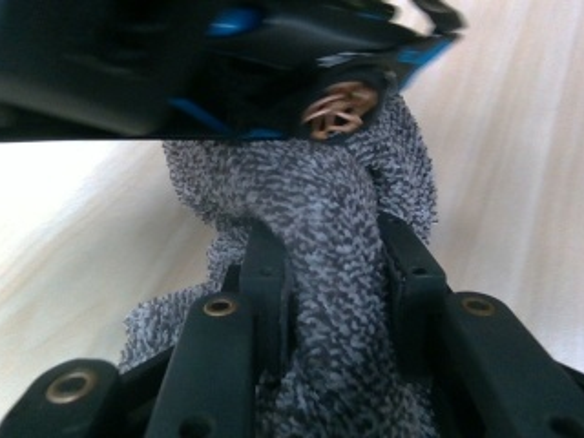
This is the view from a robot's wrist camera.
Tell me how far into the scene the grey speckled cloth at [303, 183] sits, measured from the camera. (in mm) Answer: 77
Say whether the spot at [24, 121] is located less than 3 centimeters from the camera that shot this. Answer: Nope
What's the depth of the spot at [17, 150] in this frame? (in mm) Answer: 163
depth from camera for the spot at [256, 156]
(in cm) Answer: 8.1
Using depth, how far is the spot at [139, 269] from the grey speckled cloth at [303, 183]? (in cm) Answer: 9.0
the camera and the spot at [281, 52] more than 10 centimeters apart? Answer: Nope
